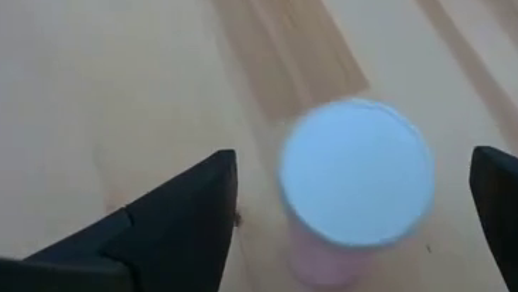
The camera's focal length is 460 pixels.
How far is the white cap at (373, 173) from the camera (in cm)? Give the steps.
Actual size ≈ 2.6 cm
Edge pixels: (279, 173), (433, 173)
Size in pixels = 433 - 279 = 154 px
Distance from the camera = focal length · actual size / size in pixels = 460 · 2.6 / 154 = 7.8 cm
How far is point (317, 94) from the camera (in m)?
0.16
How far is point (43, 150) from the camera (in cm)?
13.9
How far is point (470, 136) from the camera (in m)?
0.15
